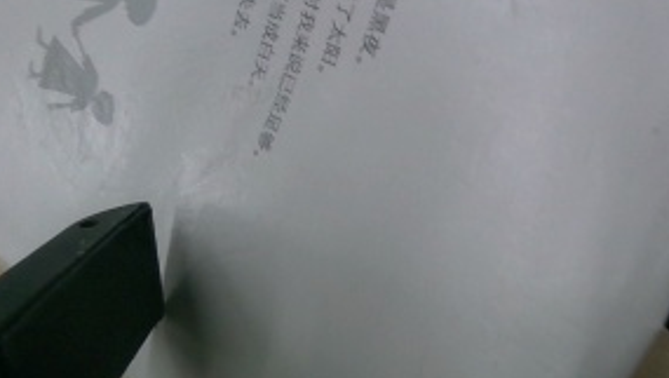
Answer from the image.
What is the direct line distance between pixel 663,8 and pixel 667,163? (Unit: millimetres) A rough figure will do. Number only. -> 25
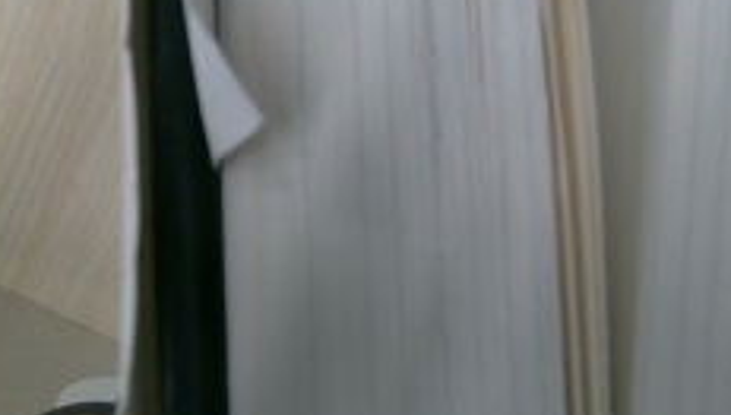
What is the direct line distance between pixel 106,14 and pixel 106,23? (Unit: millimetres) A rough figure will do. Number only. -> 4
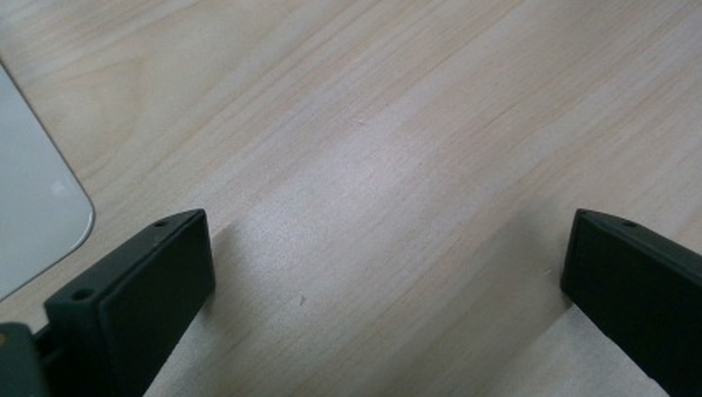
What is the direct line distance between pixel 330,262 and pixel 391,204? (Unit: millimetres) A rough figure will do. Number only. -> 24
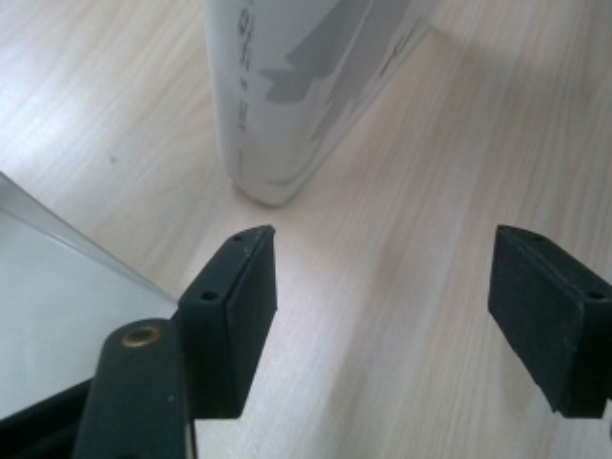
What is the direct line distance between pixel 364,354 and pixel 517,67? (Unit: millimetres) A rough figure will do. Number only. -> 174
